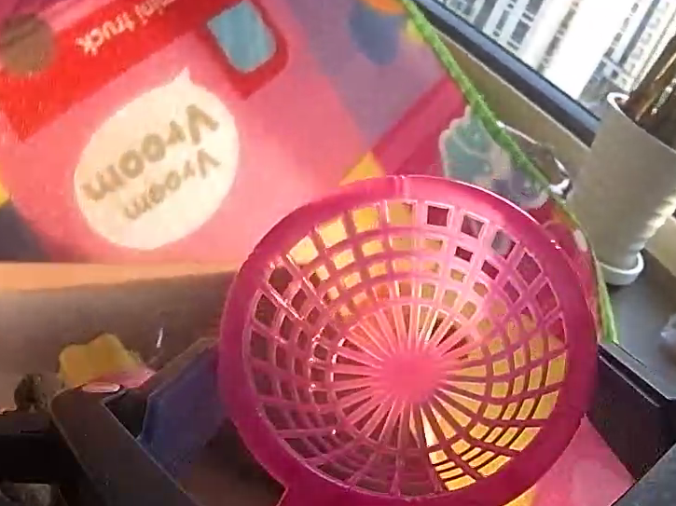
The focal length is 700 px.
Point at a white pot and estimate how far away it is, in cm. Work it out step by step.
Pixel: (632, 180)
Edges: (582, 166), (664, 222)
Size in the image = sqrt((664 - 582)^2 + (222 - 166)^2) = 99 px
Physical size ≈ 25.3 cm
Distance = focal length * physical size / size in the image = 700 * 25.3 / 99 = 178.9 cm
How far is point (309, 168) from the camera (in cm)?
38.7
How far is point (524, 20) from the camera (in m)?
2.525
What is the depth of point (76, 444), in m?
0.079
